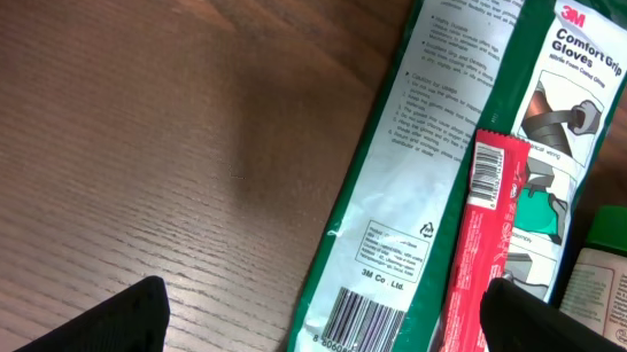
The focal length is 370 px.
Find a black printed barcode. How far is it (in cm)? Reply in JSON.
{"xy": [363, 325], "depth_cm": 19.1}
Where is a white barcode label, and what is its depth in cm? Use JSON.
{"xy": [488, 155], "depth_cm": 19.5}
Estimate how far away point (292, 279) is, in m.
0.199
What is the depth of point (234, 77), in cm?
19.4
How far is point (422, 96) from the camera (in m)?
0.194
